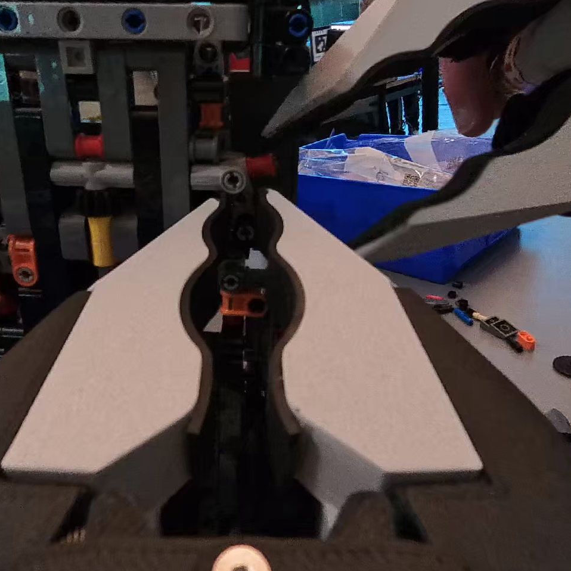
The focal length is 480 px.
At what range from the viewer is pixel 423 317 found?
0.298 feet

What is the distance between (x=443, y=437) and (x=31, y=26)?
125 millimetres

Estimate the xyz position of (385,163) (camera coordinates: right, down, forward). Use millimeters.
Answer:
(102, -129, 494)

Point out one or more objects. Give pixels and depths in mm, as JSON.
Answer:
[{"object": "blue bin", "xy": [354, 207], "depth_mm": 520}, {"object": "dark lego car model", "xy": [75, 107], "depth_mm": 124}]

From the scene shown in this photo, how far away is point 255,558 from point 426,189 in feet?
1.417

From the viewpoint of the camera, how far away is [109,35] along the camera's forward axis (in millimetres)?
110

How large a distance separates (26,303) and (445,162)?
56.7 cm

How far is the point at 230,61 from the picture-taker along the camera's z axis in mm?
124

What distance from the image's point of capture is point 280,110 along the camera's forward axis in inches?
5.20

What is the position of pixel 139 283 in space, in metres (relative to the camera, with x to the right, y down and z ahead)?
(-0.029, -0.001, 0.094)

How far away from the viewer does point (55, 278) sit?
0.464ft

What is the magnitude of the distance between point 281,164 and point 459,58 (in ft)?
0.245

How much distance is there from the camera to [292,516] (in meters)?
0.187

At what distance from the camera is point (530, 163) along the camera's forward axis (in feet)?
0.432

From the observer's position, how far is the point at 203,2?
113 mm
